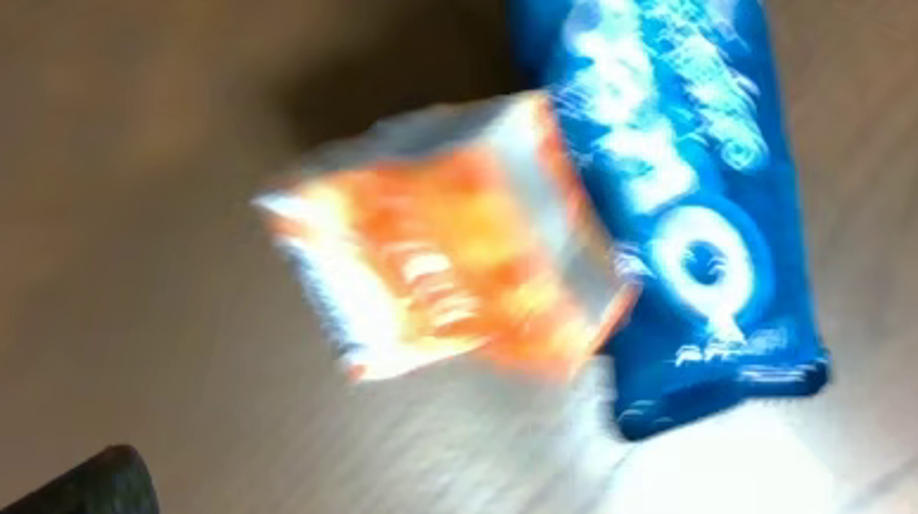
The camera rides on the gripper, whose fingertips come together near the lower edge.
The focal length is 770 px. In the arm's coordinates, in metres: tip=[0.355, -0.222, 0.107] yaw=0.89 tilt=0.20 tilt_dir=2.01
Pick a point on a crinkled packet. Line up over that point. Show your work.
Crinkled packet: pixel (430, 221)
Spot straight below the gripper: (490, 277)
Offset right in the picture: about -0.014 m
Offset up in the picture: about 0.014 m
Picture right, in the arm's axes = (cos(yaw), sin(yaw)) = (cos(0.89), sin(0.89)) = (0.629, 0.777)
Picture up, in the arm's axes = (-sin(yaw), cos(yaw)) = (-0.777, 0.629)
Move = offset right * picture right + offset up * picture up = -0.014 * (0.629, 0.777) + 0.014 * (-0.777, 0.629) = (-0.020, -0.002) m
Target = tip + move = (0.355, -0.222) + (-0.020, -0.002) = (0.335, -0.224) m
Length of the move = sqrt((-0.020)^2 + (-0.002)^2) = 0.02010 m
Already lined up (within 0.02 m)? 0.02010 >= 0.02, so no
